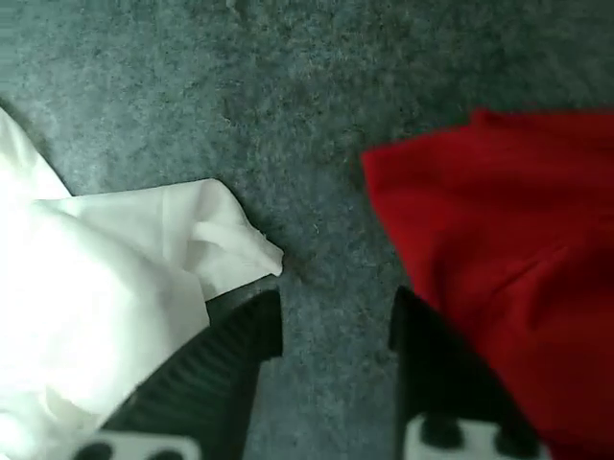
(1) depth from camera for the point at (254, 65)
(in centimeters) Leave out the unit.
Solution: 22.2
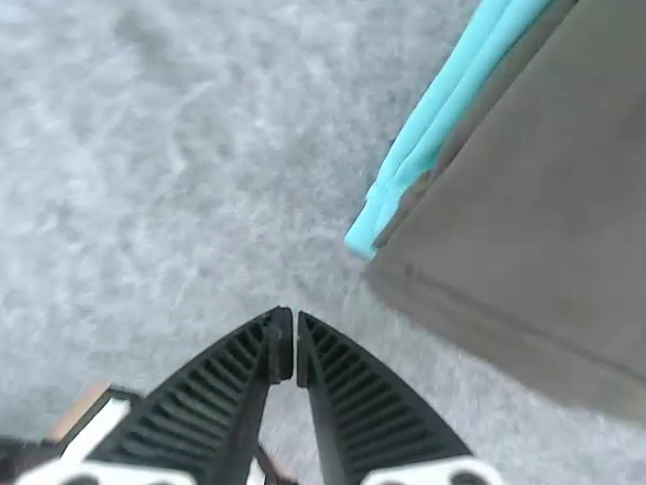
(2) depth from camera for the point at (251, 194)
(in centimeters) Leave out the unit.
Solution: 19.7
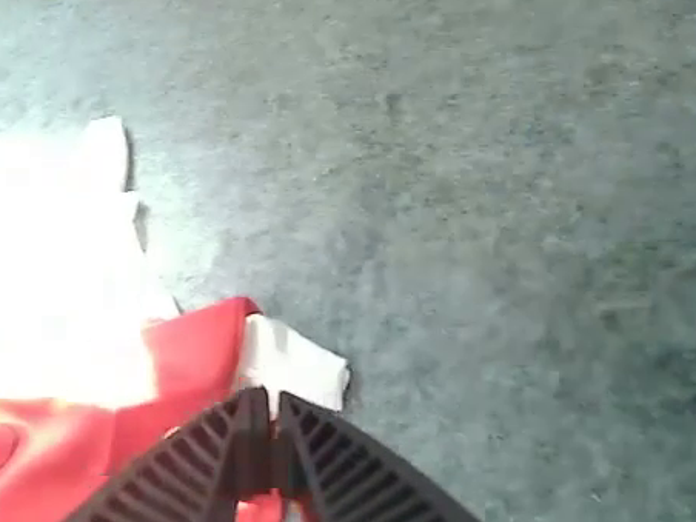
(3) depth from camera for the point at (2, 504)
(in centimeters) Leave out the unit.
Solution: 24.2
